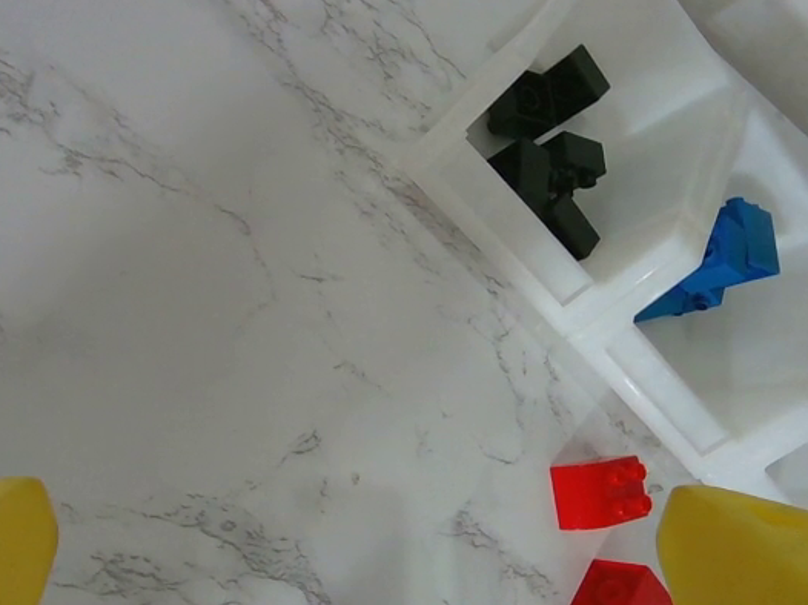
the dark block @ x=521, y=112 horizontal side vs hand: right
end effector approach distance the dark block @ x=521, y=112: 0.27 meters
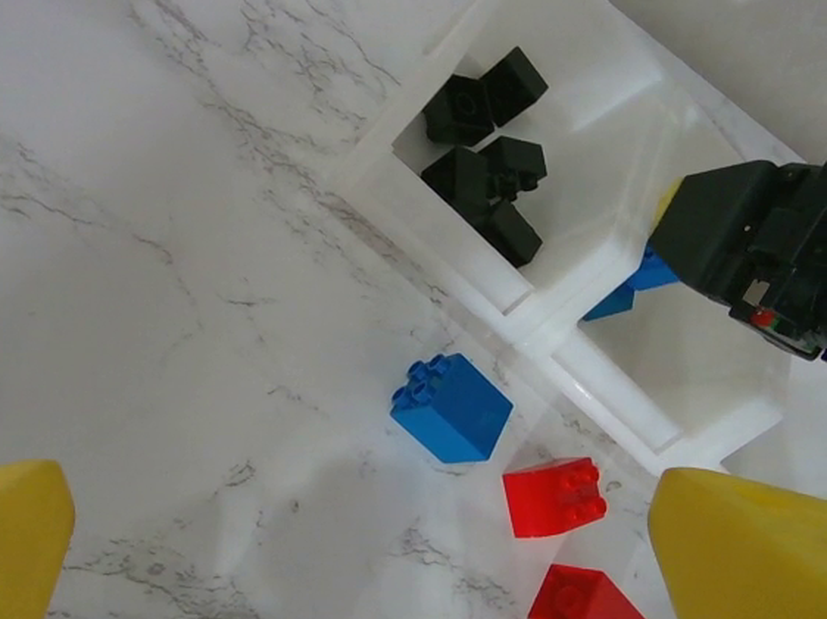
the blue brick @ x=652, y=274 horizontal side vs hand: right
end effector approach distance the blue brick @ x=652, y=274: 0.22 meters
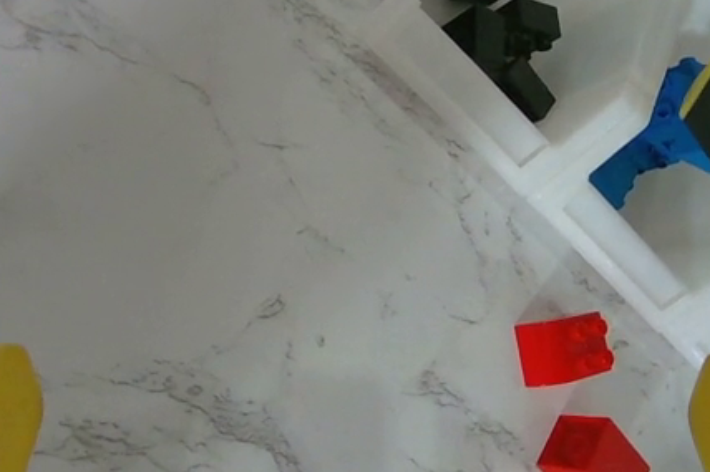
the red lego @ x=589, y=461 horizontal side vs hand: right
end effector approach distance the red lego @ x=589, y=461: 0.13 meters
